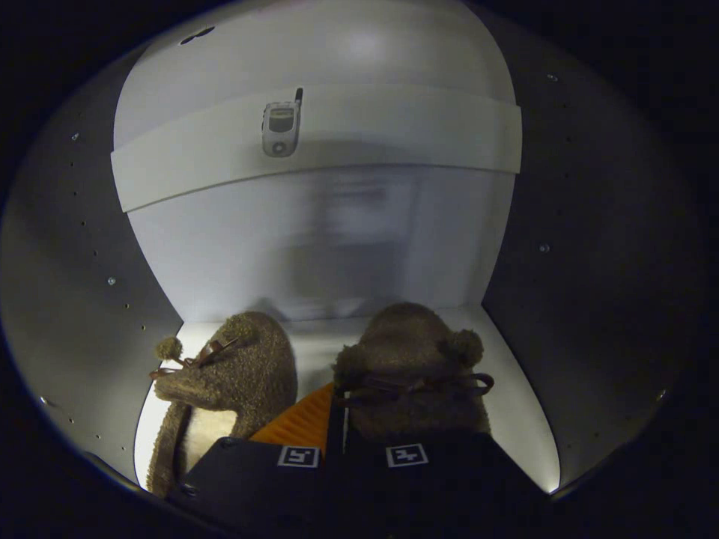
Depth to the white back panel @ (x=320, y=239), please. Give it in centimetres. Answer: 18.5 centimetres
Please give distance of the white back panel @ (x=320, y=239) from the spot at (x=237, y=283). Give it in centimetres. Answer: 9.4 centimetres
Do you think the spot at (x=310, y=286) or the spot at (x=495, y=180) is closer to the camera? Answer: The spot at (x=495, y=180)
